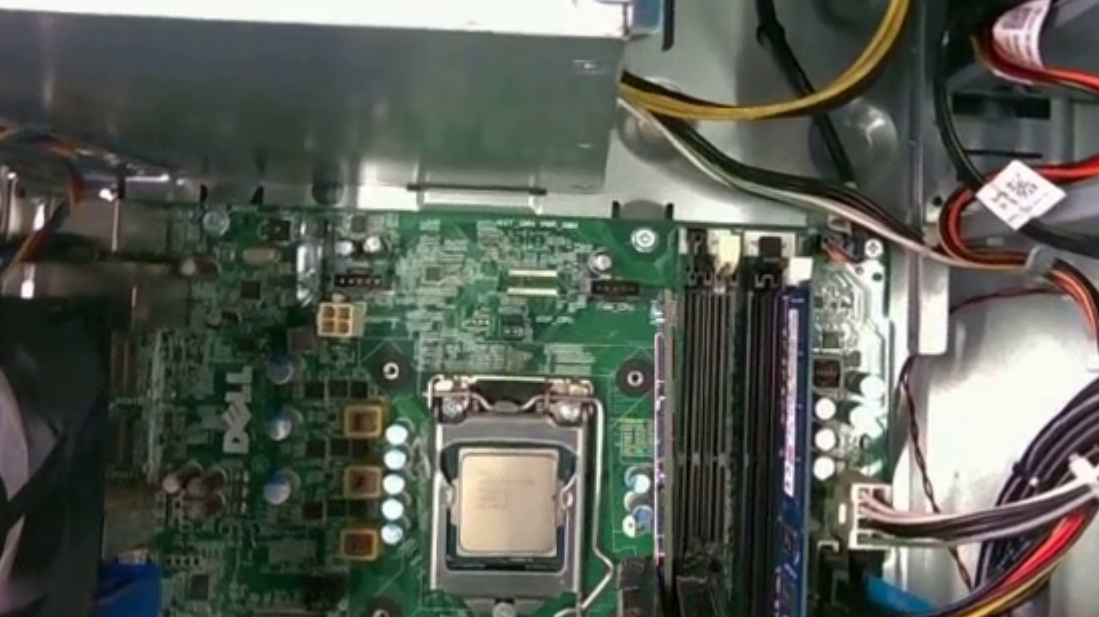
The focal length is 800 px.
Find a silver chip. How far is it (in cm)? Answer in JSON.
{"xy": [507, 487], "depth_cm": 23.9}
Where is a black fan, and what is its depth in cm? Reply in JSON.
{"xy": [45, 369], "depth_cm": 17.7}
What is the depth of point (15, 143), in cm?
18.3
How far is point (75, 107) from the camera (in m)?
0.160
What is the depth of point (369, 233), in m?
0.246
